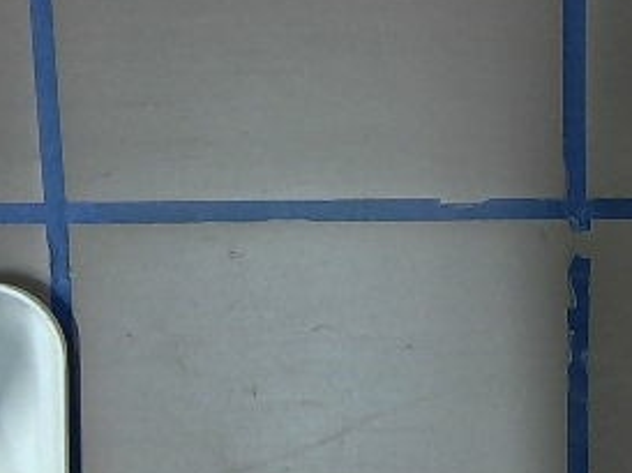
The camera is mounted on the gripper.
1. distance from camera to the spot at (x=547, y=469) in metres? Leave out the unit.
0.506
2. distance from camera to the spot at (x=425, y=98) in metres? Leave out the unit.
0.482
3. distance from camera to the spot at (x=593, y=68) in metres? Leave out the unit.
0.467
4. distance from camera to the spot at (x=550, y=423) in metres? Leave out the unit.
0.501
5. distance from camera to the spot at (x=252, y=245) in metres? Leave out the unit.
0.507
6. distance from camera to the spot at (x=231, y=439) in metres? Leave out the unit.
0.526
